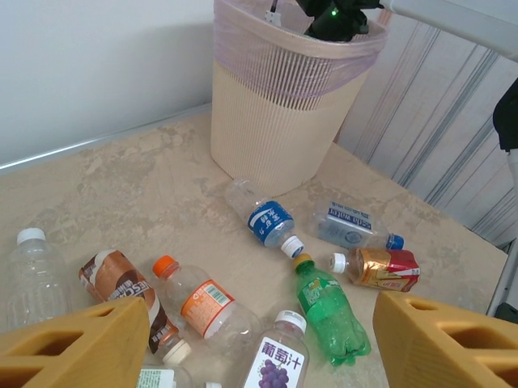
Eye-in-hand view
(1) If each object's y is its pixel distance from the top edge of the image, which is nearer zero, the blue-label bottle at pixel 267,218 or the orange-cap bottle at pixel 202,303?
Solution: The blue-label bottle
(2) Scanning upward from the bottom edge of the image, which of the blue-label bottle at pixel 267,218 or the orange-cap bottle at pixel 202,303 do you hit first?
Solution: The orange-cap bottle
